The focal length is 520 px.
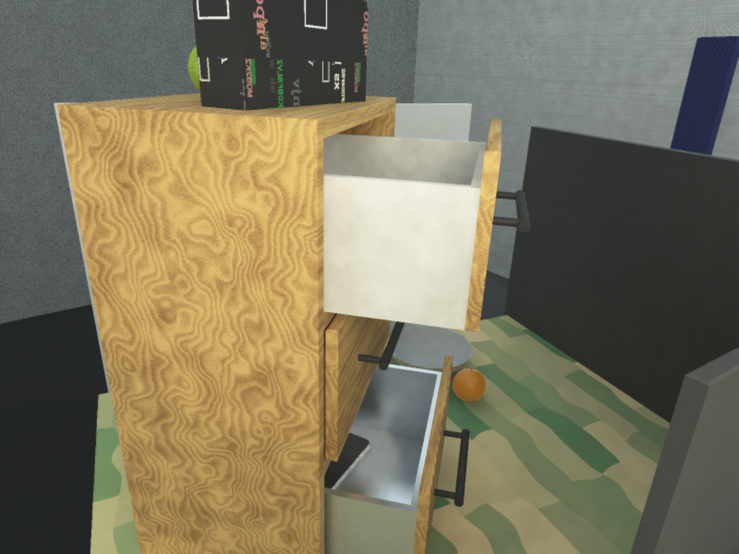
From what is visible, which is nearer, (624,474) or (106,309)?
(106,309)

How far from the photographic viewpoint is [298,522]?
0.545m

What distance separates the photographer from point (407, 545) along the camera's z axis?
0.555 metres

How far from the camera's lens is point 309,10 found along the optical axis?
48.2cm

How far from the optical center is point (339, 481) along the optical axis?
0.724 metres

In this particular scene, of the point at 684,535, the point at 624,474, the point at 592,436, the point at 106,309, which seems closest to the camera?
the point at 684,535

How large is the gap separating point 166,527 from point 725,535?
0.556 meters

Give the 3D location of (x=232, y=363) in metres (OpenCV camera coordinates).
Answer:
(-0.129, 0.081, 0.488)

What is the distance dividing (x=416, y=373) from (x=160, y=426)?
0.378 meters

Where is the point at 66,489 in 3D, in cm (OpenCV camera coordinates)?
(-97.9, 68.7, 167.8)

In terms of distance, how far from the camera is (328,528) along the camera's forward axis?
22.56 inches

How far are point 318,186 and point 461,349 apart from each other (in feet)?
2.435

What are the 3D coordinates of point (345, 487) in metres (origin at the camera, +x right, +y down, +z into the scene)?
(-0.034, 0.293, 0.724)

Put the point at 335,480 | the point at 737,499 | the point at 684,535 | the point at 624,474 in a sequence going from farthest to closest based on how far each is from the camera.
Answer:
the point at 624,474, the point at 335,480, the point at 737,499, the point at 684,535

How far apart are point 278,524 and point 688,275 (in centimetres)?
72.9

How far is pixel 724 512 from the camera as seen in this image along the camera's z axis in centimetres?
24.0

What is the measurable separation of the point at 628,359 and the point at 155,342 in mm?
841

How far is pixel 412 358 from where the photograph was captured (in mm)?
1074

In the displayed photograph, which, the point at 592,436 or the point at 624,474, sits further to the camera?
the point at 592,436

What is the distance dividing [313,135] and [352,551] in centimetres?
45.3

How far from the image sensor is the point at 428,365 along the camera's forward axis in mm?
1053

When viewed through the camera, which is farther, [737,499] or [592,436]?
[592,436]

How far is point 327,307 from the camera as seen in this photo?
47.1 centimetres
